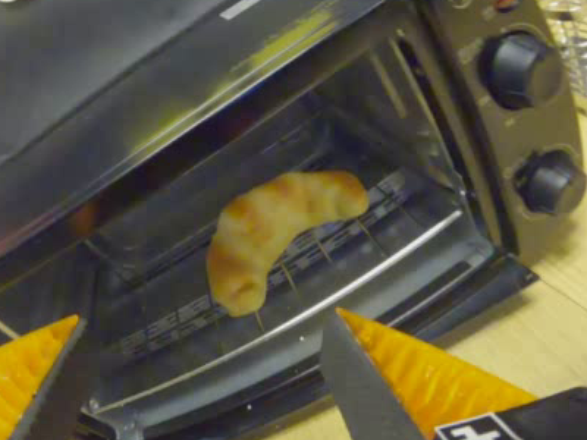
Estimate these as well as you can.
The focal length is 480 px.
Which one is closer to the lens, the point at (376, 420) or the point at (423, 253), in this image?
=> the point at (376, 420)
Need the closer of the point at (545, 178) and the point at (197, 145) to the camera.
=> the point at (197, 145)
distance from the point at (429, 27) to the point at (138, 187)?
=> about 13.9 centimetres
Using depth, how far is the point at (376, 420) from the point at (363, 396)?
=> about 1.2 centimetres
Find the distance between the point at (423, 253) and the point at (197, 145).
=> about 16.1 centimetres
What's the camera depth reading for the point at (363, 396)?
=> about 12.2 centimetres
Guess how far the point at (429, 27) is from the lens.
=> about 17.5 centimetres
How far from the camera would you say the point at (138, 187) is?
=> about 17.2 centimetres
